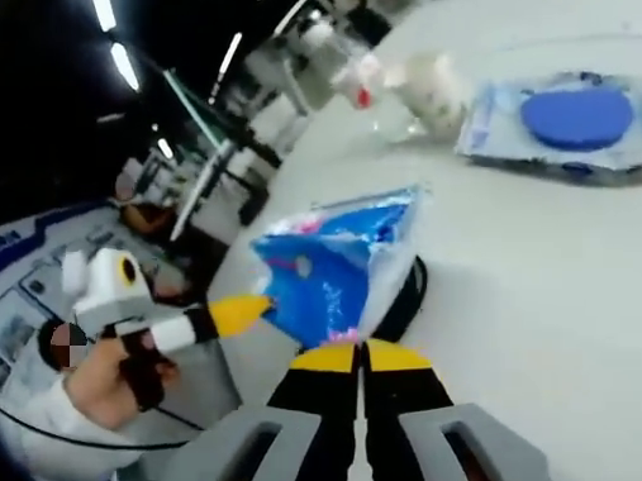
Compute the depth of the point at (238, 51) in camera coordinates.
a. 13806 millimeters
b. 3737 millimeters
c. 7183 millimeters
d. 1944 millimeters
b
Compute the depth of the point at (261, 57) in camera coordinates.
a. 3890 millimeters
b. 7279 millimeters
a
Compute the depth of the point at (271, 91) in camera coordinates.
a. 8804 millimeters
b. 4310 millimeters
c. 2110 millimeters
b
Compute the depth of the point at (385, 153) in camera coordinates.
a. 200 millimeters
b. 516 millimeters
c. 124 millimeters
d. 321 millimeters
d
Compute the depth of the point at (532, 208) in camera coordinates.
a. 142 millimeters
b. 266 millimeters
a
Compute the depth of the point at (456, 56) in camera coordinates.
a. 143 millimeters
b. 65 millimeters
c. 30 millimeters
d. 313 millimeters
d
